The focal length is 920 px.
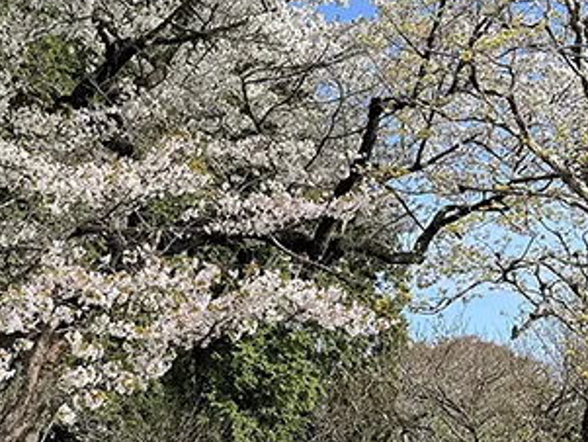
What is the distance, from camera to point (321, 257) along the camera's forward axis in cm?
866

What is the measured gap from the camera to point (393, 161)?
9.91m

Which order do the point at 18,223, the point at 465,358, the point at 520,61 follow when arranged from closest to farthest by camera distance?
the point at 18,223 → the point at 520,61 → the point at 465,358

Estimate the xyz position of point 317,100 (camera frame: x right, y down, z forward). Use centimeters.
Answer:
(26, -139, 1067)

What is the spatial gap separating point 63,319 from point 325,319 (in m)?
2.23

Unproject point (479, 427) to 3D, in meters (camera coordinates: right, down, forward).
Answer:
(1.85, 2.09, 9.65)

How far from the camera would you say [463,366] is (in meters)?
19.6

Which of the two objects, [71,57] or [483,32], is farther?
[71,57]

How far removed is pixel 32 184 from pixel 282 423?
11.7 meters

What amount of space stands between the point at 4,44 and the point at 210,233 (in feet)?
11.1

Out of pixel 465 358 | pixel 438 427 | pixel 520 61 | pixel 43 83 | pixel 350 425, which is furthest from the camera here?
pixel 465 358

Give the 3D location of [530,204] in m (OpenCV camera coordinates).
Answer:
(1.79, -0.13, 7.33)

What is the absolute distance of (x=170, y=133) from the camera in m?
8.64

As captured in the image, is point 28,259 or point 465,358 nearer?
point 28,259

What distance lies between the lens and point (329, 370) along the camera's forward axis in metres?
19.7

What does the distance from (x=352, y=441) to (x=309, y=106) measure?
28.4ft

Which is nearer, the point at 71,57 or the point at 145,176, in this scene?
the point at 145,176

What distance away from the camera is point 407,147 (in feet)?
33.5

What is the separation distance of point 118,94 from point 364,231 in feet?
11.6

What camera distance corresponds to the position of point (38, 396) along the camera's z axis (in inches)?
293

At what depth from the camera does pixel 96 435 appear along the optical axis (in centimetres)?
1451

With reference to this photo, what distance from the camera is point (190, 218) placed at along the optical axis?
8.25m

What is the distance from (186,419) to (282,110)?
6.43m
